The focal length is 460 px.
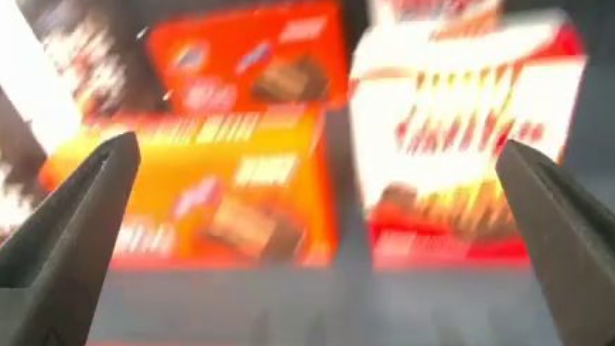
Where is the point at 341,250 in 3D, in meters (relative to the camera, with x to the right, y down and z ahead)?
(0.024, 0.054, 0.324)

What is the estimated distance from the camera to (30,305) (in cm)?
7.0

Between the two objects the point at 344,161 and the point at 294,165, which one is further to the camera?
the point at 344,161

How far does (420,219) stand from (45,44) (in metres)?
0.382

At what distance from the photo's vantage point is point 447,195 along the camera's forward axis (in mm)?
259

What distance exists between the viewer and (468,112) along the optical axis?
22.2 centimetres

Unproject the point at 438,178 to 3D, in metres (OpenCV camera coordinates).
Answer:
(0.070, 0.003, 0.252)

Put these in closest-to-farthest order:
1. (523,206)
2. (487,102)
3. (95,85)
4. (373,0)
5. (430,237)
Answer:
(523,206) < (487,102) < (430,237) < (373,0) < (95,85)

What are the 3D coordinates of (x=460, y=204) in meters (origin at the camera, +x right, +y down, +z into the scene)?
(0.085, 0.017, 0.262)

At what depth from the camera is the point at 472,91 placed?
214 mm

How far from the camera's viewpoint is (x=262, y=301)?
1.005 feet

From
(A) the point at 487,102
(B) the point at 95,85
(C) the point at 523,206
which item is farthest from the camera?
(B) the point at 95,85

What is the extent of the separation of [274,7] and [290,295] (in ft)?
0.826

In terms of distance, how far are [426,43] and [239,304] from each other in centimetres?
19.9

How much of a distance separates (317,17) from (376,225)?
0.202 metres

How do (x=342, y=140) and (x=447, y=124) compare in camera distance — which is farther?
(x=342, y=140)

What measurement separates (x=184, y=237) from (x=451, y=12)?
271mm

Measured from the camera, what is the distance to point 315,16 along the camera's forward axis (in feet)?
1.301

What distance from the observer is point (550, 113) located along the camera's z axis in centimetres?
21.9

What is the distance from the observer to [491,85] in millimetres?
212

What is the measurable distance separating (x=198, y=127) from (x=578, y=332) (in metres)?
0.229

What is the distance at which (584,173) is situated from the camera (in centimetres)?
34.3

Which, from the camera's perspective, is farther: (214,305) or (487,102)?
(214,305)
